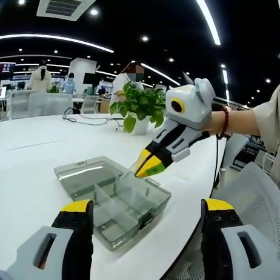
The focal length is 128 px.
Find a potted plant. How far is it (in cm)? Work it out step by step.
Pixel: (140, 107)
Edges: (115, 103), (163, 115)
Span in pixels = √((163 - 115)² + (115 - 103)²) = 49 px
Physical span ≈ 28.8 cm
Depth = focal length × physical span / span in pixels = 128 × 28.8 / 49 = 75.2 cm
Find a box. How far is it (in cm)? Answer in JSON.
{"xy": [158, 194], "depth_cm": 25.7}
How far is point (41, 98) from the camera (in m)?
0.751
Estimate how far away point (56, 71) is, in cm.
414.6
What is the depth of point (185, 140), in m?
0.207
